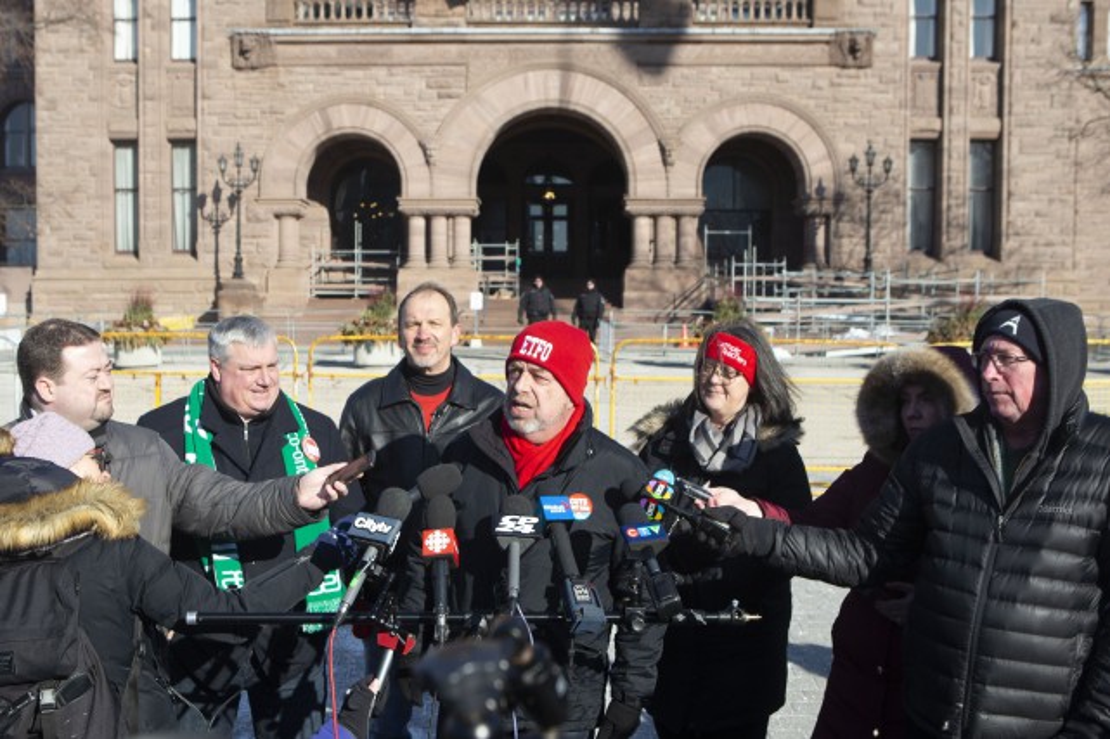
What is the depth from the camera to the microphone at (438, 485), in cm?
290.4
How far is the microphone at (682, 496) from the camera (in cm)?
296.1
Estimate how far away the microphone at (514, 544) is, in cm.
267.6
